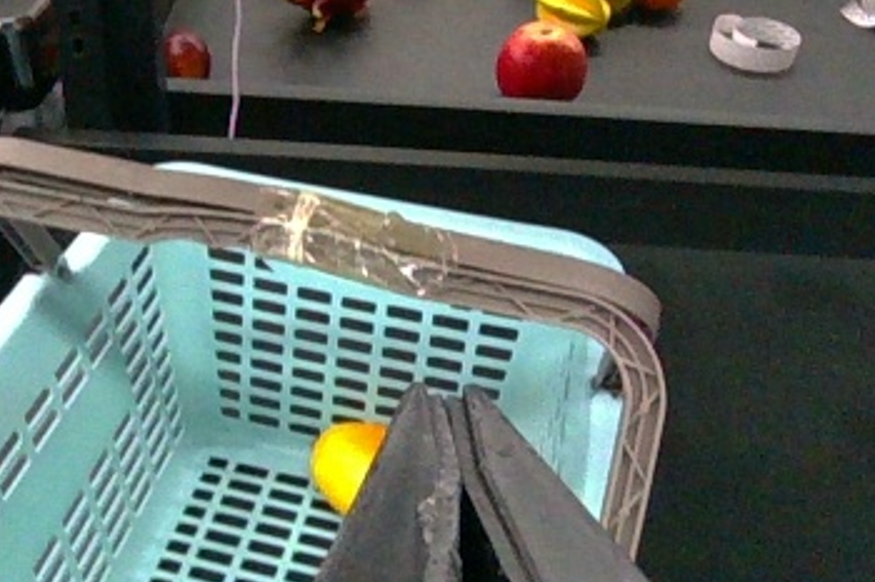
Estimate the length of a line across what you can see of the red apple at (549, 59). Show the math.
True span ~ 9.1 cm
Edges: (499, 57), (586, 62)
Span in the image = sqrt((586 - 499)**2 + (62 - 57)**2) = 87 px
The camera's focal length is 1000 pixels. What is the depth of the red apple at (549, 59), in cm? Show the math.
Depth = focal length * true span / span in the image = 1000 * 9.1 / 87 = 104.6 cm
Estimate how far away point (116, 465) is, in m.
0.562
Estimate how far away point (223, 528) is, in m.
0.604
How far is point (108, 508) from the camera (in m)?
0.560
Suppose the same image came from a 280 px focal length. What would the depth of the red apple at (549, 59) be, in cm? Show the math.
Depth = focal length * true span / span in the image = 280 * 9.1 / 87 = 29.3 cm
